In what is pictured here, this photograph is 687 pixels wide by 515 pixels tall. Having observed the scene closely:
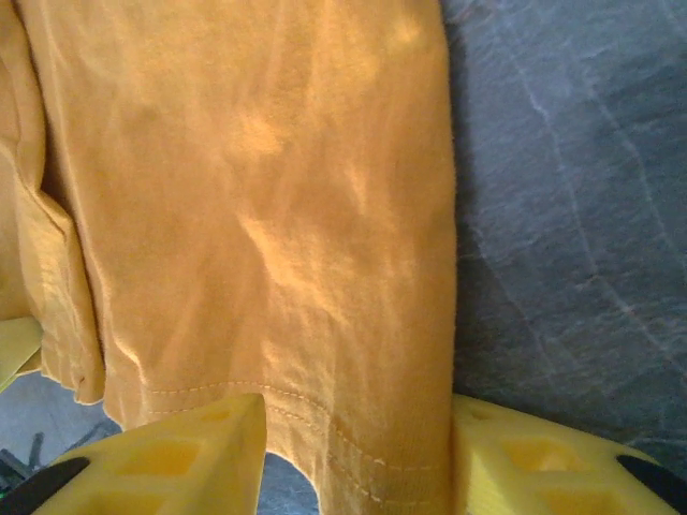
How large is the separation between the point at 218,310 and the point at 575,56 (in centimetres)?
9.8

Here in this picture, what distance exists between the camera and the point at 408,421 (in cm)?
7.5

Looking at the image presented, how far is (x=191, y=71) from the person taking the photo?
0.097 meters

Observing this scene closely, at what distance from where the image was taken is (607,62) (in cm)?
6.0

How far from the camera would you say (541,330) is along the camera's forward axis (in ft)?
0.245

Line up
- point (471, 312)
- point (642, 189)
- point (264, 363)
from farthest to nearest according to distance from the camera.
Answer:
point (264, 363)
point (471, 312)
point (642, 189)

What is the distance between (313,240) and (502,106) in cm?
4.3

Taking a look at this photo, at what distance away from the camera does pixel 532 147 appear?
2.70 inches

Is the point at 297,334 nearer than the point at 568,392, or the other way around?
the point at 568,392

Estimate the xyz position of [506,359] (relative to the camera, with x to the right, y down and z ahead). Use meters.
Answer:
(0.030, 0.020, 0.080)

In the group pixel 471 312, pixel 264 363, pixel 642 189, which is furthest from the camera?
pixel 264 363

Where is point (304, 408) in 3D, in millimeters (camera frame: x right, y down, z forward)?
(-10, 36, 98)

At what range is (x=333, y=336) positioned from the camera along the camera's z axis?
0.087 m

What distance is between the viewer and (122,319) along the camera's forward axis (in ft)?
0.415

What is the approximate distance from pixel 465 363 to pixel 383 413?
21mm

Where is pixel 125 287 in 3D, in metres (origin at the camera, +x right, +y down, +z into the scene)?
(-0.066, 0.010, 0.124)

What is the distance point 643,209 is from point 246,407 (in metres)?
0.075

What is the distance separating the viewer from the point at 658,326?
0.064 m

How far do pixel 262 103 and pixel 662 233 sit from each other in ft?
0.249

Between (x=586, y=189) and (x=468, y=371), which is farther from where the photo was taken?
(x=468, y=371)

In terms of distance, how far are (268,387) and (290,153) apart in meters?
0.059

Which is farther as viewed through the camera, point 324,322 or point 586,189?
point 324,322

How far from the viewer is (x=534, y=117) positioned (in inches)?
2.65
